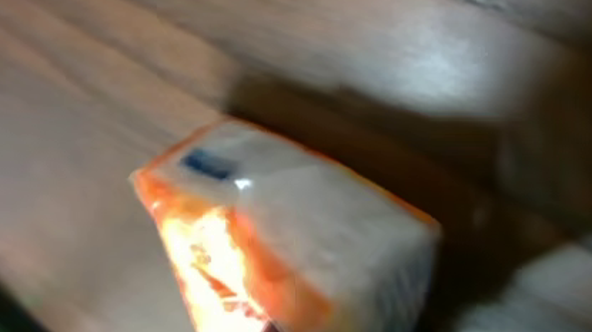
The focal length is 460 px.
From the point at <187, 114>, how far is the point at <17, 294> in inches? 17.5 in
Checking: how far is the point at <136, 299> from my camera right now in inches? 8.6 in
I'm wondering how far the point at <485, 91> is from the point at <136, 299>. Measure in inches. 7.9 in
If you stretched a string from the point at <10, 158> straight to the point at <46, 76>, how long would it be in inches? 3.5 in
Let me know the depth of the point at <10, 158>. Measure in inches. 8.2 in
